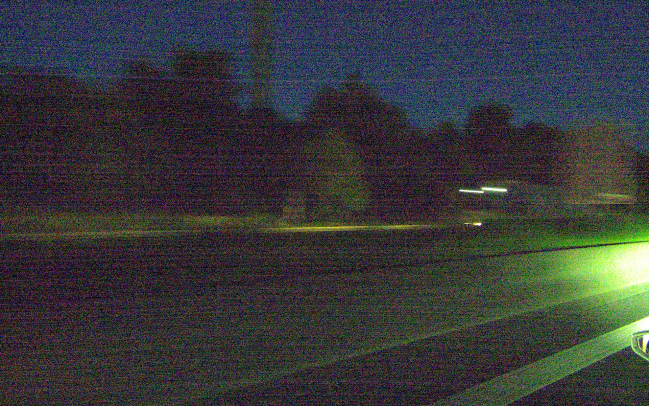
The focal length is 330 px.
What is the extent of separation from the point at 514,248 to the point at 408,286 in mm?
2528

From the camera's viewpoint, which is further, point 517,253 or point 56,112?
point 56,112

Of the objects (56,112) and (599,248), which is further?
(56,112)

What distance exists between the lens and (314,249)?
3687mm

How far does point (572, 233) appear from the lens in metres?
6.97

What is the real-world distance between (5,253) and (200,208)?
21.9 metres

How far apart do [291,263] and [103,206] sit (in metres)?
23.3

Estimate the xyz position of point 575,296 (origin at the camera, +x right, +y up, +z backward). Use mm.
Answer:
(4190, -1481, -5610)

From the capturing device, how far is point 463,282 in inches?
176

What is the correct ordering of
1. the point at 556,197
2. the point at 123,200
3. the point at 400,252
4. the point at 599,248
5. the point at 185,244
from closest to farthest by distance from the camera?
the point at 185,244 < the point at 400,252 < the point at 599,248 < the point at 123,200 < the point at 556,197

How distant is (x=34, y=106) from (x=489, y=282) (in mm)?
28601

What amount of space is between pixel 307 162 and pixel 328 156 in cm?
208

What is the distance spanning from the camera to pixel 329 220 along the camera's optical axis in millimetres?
28719

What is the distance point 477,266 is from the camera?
458cm

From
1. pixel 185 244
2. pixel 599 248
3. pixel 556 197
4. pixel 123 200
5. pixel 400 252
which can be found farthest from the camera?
pixel 556 197

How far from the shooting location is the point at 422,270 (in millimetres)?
4059

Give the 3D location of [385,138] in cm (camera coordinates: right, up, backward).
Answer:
(597, 658, -3392)

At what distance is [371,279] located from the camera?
145 inches

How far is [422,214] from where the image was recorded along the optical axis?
3511 centimetres

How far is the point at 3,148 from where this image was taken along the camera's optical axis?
21.4m

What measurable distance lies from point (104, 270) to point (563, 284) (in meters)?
6.66

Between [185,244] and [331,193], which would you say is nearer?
[185,244]

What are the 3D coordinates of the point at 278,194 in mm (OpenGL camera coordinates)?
(-4184, 914, -28492)
